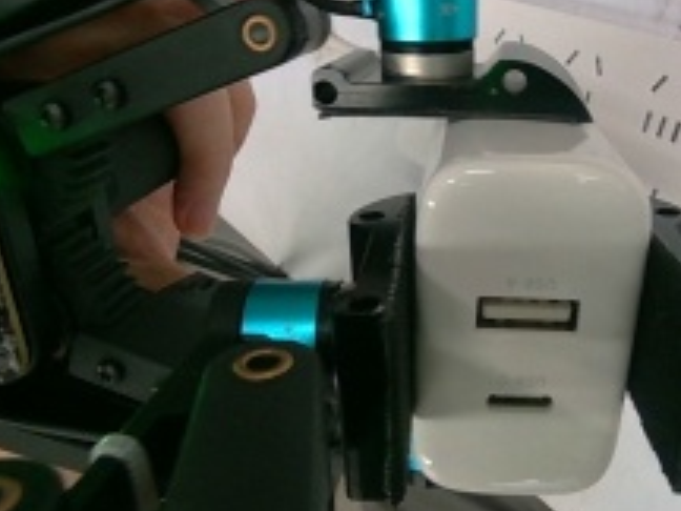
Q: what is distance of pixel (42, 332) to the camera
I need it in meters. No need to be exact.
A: ~0.14 m.
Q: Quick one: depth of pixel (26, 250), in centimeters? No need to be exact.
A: ~14 cm.
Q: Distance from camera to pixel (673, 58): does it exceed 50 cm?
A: No.
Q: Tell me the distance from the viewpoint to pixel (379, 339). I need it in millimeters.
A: ~84 mm.
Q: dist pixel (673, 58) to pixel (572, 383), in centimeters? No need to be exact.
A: ~18 cm.
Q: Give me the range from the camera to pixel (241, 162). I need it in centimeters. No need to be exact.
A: ~55 cm.
